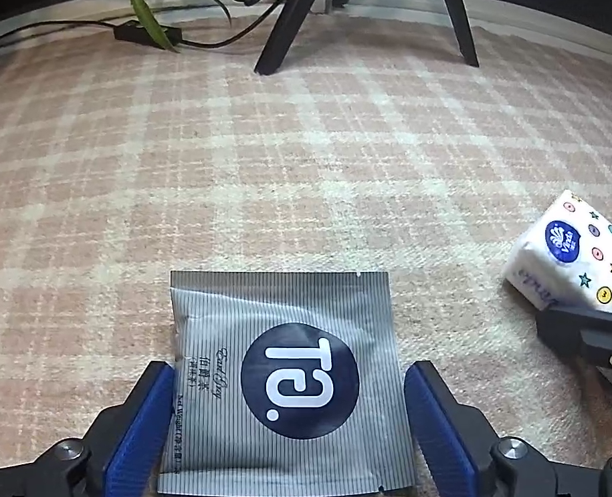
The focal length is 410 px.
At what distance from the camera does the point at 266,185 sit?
0.593ft

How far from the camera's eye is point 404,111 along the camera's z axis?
229 millimetres

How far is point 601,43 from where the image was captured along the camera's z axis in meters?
0.40

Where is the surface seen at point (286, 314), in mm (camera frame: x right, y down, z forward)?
(-6, 20, 124)

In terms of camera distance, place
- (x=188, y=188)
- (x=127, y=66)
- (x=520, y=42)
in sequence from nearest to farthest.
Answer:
(x=188, y=188) → (x=127, y=66) → (x=520, y=42)

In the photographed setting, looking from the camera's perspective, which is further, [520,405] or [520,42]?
[520,42]

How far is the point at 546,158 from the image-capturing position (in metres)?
0.21

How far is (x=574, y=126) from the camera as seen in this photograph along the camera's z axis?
247 mm

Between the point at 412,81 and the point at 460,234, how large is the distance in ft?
0.45

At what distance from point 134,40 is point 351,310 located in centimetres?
28.6

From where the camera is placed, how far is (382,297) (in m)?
0.14

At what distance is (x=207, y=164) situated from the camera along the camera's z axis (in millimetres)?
187

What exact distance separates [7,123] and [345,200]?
0.23m

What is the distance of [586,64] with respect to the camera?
1.141 ft

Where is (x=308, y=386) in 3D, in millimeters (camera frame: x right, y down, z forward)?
(1, 40, 115)

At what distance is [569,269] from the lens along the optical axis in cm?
13.2

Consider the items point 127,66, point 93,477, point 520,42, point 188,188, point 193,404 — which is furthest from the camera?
point 520,42

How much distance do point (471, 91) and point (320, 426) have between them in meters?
0.24

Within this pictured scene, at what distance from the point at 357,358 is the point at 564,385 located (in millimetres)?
84

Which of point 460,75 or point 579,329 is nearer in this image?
point 579,329

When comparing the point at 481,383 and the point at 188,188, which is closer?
the point at 481,383

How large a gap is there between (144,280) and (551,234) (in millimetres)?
158

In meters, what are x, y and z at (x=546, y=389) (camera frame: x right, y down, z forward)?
(0.089, 0.051, 0.125)
